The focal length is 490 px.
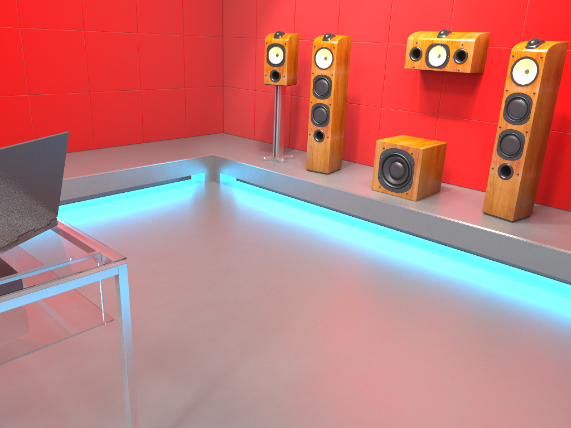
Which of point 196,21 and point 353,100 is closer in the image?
point 353,100

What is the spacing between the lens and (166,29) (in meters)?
4.66

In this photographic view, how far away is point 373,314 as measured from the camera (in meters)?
2.39

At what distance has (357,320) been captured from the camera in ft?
7.67

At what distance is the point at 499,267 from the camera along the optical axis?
9.75ft

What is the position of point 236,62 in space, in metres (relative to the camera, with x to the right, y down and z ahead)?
(-0.50, -1.56, 5.09)

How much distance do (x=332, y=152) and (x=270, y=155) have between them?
2.63ft

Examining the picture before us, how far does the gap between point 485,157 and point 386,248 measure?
42.1 inches

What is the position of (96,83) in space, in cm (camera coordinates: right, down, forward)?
(-164, -113, 430)

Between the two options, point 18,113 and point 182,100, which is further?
point 182,100

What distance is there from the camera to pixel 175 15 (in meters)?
4.69

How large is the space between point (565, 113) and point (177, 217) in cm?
268

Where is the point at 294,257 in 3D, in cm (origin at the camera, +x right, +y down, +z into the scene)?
(5, 26, 299)

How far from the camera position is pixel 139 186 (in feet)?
13.7

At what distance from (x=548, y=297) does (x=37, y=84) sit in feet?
12.9

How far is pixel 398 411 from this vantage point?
1761 mm

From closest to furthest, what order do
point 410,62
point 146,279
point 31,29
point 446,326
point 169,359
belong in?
point 169,359 → point 446,326 → point 146,279 → point 410,62 → point 31,29

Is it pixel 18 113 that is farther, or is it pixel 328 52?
pixel 18 113

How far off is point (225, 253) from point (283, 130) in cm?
165

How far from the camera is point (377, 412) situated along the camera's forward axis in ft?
5.75

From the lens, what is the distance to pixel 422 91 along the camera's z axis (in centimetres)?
377

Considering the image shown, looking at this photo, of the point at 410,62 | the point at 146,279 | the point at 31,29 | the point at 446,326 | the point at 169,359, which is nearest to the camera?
the point at 169,359

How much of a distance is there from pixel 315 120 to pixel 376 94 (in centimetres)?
61
